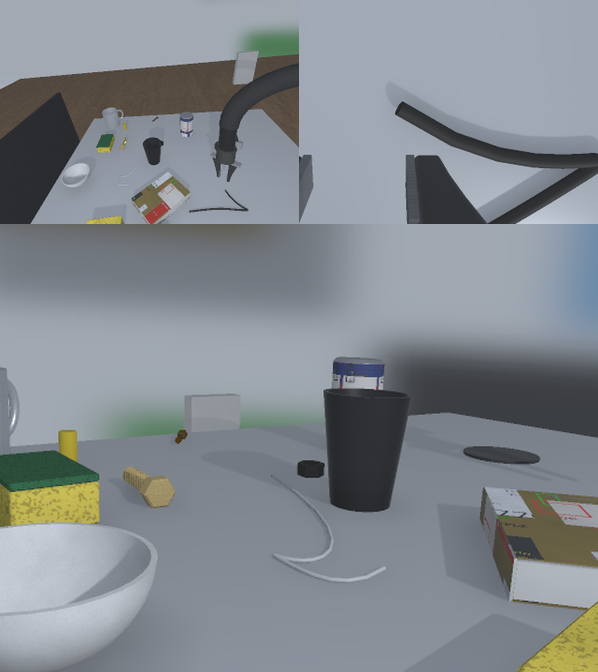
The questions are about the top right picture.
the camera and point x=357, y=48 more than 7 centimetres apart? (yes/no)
Yes

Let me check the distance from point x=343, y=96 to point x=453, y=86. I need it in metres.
It comes to 0.042 metres.

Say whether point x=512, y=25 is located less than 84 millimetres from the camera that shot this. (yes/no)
No

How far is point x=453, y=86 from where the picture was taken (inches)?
6.7 inches or so.

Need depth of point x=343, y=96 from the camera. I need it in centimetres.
16.4 centimetres.

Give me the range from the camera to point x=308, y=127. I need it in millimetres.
It's roughly 166 millimetres from the lens.

